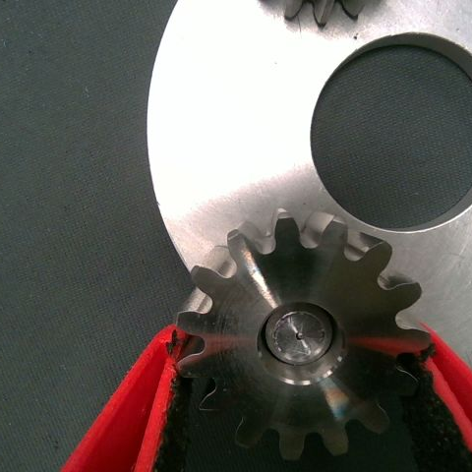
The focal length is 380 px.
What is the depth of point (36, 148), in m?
0.107
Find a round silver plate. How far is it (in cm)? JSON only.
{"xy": [235, 129], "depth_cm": 10.0}
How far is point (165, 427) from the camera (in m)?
0.066
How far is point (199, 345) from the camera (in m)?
0.078
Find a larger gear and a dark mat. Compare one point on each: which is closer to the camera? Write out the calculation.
Larger gear: pixel (306, 336), depth ≈ 7.6 cm
Dark mat: pixel (39, 197), depth ≈ 10.9 cm
Depths: 7.6 < 10.9
Closer to the camera: larger gear
